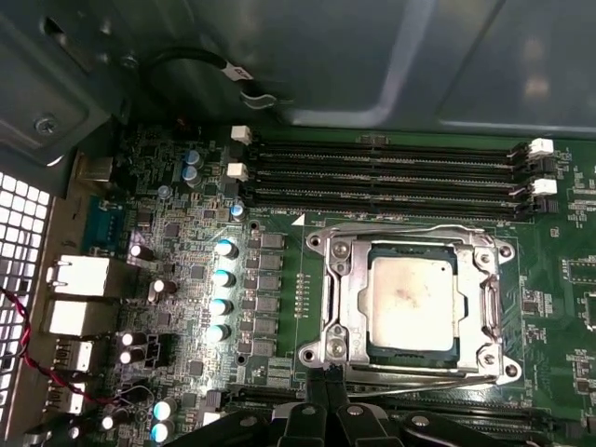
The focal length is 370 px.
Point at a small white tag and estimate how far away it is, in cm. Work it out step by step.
Pixel: (237, 74)
Opposite edges: (223, 69), (251, 79)
Size in pixels = sqrt((251 - 223)^2 + (79 - 69)^2) = 30 px
Actual size: about 1.3 cm
Depth = focal length * actual size / size in pixels = 370 * 1.3 / 30 = 16.0 cm
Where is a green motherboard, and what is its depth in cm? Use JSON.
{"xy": [549, 281], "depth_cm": 17.8}
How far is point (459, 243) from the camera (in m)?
0.180
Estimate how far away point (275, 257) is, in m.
0.180
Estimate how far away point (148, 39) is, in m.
0.145
